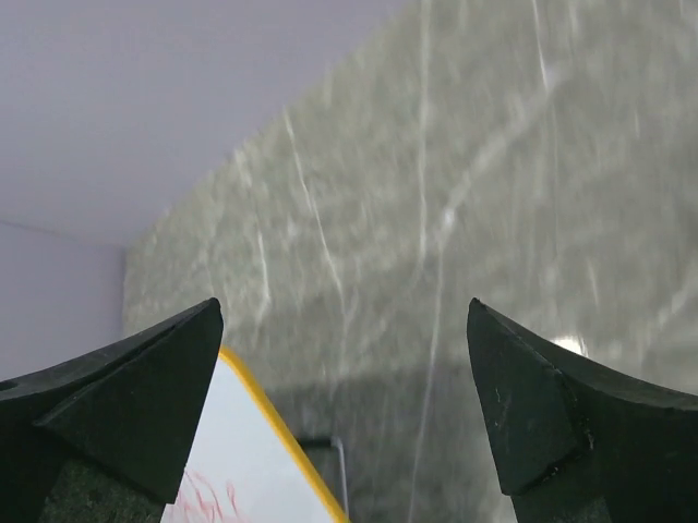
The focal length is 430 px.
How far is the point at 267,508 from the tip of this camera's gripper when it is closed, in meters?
0.22

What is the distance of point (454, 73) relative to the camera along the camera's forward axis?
0.41m

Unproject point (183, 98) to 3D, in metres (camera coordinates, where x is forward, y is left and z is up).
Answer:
(0.563, 0.230, 0.213)

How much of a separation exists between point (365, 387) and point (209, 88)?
1.386 ft

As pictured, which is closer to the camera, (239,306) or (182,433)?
(182,433)

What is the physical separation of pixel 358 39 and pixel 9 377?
0.78 metres

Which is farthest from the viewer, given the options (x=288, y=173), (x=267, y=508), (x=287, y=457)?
(x=288, y=173)

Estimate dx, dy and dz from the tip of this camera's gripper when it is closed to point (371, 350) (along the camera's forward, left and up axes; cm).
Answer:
(26.3, -1.8, -6.9)

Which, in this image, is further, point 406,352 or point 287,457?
point 406,352

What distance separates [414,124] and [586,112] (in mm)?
160

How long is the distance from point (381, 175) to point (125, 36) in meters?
0.32

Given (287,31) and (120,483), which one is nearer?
(120,483)

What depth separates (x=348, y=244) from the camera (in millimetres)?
460

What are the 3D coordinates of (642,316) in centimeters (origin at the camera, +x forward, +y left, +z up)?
(27.1, -18.2, -3.7)

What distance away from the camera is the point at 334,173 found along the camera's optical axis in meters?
0.50

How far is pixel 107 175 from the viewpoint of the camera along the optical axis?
2.278 feet

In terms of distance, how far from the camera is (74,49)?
1.561 feet

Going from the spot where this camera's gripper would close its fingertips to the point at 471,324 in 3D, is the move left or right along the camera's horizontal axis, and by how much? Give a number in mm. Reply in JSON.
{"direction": "right", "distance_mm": 43}

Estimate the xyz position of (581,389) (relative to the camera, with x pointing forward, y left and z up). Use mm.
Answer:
(75, -40, -23)

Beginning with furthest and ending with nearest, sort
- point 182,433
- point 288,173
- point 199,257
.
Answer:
point 199,257
point 288,173
point 182,433

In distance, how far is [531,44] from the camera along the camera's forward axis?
0.36 metres

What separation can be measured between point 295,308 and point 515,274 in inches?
10.19

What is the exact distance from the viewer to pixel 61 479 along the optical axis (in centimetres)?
7.2

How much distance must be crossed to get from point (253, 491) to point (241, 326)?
0.953 feet

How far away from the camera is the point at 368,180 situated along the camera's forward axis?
458mm

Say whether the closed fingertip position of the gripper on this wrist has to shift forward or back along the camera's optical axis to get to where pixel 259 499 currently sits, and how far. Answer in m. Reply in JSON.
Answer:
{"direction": "forward", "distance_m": 0.144}

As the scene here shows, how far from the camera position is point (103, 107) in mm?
559
